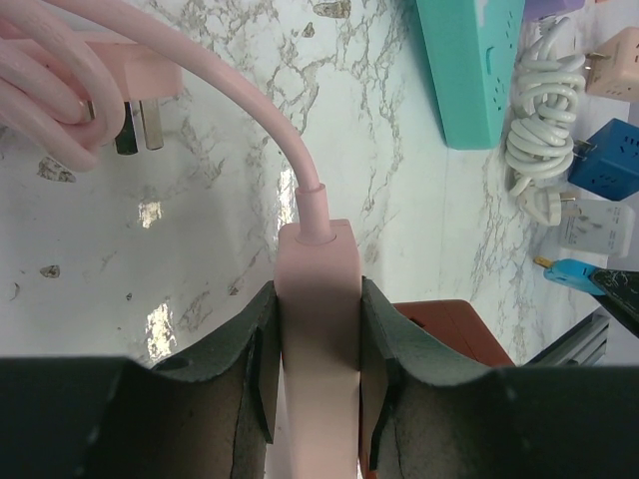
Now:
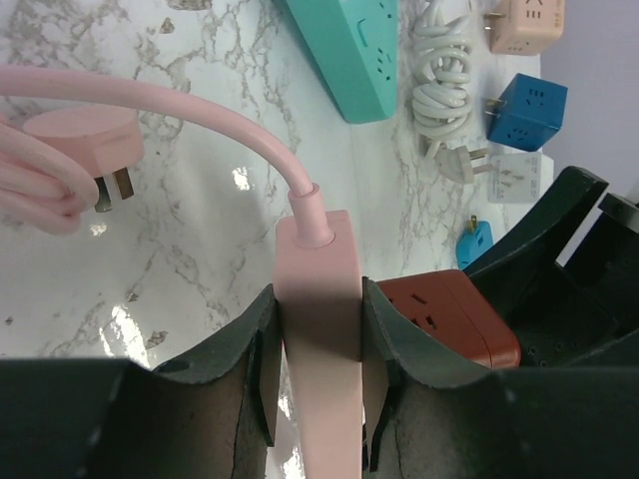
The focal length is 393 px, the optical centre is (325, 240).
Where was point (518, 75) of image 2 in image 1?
[614, 120]
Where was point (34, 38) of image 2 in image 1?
[198, 28]
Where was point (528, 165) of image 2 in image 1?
[610, 214]
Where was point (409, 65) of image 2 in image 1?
[510, 96]
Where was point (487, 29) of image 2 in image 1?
[587, 69]
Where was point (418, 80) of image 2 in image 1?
[517, 112]
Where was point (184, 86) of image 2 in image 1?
[313, 90]
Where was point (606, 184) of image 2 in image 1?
out of view
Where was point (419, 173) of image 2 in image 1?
[501, 206]
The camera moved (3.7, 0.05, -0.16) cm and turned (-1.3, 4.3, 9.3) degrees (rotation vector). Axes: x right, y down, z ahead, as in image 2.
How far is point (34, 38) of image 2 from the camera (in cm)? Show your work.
Same point in image 1: (198, 28)
Lens distortion: small
Without the rotation = (198, 28) rotated by (1.3, -4.3, -9.3) degrees = (128, 36)
Shift in x = 128 - 34 = 94 px
Pixels from centre = 128 - 325 = -197 px
Depth = (focal length × move right - pixels from centre × move ahead) / shift = (393 × 3.7 - (-197) × (-0.16)) / 94 = (1454.1 - 31.52) / 94 = 1422.58 / 94 = 15.1 cm
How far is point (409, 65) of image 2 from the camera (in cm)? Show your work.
Same point in image 1: (510, 96)
Lens distortion: small
Without the rotation = (510, 96) rotated by (1.3, -4.3, -9.3) degrees = (451, 65)
Shift in x = 451 - 409 = 42 px
Pixels from centre = 451 - 325 = 126 px
Depth = (focal length × move right - pixels from centre × move ahead) / shift = (393 × 3.7 - 126 × (-0.16)) / 42 = (1454.1 - (-20.16)) / 42 = 1474.26 / 42 = 35.1 cm
